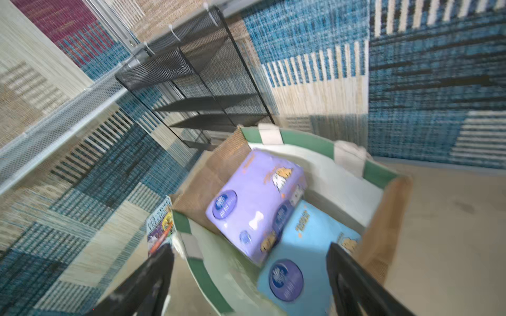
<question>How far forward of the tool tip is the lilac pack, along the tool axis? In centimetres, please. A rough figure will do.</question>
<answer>Ignoring sideways offset, the lilac pack is ahead of the fingertips along the gripper's pointing direction by 13 cm.</answer>
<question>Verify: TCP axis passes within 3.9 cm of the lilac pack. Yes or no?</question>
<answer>No.</answer>
